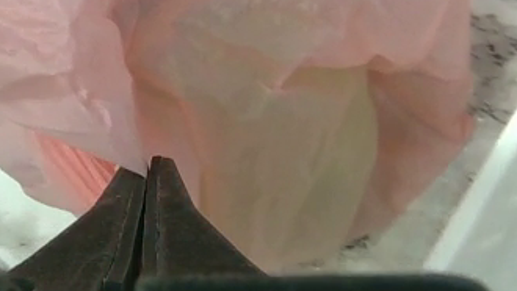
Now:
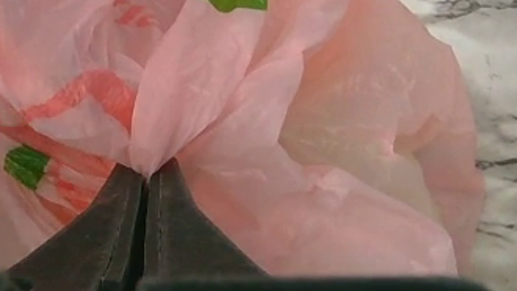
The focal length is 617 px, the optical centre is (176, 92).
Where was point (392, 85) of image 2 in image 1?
out of view
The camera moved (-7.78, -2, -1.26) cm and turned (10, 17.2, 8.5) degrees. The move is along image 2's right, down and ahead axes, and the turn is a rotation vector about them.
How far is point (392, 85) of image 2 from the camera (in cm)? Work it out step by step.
In image 1: out of view, so can't triangulate
Depth by eye ~ 19.9 cm
